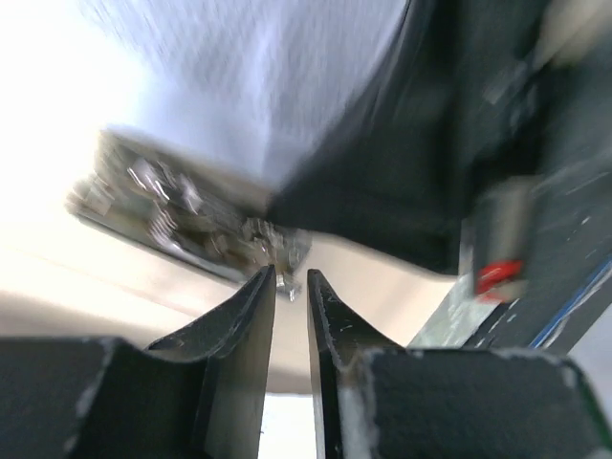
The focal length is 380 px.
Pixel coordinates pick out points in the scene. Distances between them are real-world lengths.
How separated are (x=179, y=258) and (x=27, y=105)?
0.242ft

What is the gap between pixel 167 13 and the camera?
4.83 inches

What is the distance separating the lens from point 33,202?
0.128 m

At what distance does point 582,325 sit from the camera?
12.70 inches

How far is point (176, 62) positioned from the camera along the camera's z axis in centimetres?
12.9

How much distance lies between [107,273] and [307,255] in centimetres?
8.7

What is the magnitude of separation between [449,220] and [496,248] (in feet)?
0.065

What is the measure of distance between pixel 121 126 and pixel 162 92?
0.73 inches

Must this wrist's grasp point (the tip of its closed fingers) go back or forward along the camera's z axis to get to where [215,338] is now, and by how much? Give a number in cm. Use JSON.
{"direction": "back", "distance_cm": 7.0}

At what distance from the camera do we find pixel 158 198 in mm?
144

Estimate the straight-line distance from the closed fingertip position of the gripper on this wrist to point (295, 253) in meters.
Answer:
0.030

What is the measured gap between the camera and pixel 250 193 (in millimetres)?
158

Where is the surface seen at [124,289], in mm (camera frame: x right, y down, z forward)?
(-74, 23, 152)

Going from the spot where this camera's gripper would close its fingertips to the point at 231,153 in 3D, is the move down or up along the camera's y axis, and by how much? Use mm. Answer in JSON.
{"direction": "up", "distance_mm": 49}

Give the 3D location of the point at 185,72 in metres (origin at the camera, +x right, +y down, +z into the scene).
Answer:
(-0.042, -0.056, 0.131)

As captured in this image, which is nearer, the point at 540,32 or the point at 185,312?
the point at 540,32

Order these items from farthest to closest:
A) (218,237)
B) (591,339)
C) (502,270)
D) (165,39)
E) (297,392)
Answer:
1. (591,339)
2. (297,392)
3. (218,237)
4. (165,39)
5. (502,270)

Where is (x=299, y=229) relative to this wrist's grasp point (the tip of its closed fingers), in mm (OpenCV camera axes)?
(4, -19, 3)

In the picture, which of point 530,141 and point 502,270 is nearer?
point 530,141

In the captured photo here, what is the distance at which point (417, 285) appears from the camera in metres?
0.221

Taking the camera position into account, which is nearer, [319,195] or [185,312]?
[319,195]

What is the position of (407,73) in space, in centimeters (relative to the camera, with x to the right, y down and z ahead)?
(2.3, -3.5, 8.2)

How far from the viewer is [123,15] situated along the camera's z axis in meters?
0.118

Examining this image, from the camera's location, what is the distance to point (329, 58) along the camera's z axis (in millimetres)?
150

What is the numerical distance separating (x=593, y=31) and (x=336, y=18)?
10.8 centimetres

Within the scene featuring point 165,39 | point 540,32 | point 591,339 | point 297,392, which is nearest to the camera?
point 540,32

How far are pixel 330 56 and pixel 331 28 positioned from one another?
0.010 metres
